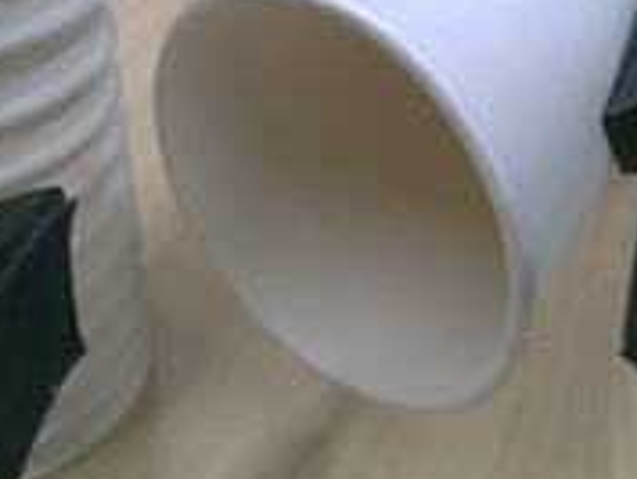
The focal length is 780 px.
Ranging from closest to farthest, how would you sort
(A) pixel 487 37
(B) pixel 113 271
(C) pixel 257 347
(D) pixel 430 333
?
(A) pixel 487 37, (D) pixel 430 333, (B) pixel 113 271, (C) pixel 257 347

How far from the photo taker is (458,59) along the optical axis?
11.3cm

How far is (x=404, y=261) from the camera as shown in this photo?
168 mm

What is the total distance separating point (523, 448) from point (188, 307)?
0.10 metres

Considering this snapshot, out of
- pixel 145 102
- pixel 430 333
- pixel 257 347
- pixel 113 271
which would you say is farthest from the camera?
pixel 145 102

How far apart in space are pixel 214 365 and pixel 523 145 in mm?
130

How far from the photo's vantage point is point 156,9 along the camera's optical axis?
411mm

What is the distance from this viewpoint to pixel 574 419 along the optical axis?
0.21 meters

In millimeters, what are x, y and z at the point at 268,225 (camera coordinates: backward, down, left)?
(-170, -3, 11)

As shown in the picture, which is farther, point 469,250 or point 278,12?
point 469,250

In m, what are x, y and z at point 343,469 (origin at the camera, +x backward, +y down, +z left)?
(-0.198, 0.057, -0.006)

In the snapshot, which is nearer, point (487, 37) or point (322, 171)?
point (487, 37)

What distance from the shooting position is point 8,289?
79 millimetres

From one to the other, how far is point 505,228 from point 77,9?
85 mm

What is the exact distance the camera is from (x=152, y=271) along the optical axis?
0.823 feet

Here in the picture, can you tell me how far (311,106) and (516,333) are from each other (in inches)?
2.51

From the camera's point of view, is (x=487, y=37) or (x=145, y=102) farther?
(x=145, y=102)

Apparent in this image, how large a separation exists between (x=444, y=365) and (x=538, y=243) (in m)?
0.04

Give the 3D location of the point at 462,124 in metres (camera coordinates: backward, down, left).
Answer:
(-0.109, -0.016, -0.020)

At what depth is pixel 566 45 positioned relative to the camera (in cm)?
13.5

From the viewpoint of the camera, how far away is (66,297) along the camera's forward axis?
97mm

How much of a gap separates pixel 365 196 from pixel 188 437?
81mm

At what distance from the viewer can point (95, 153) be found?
0.16 metres
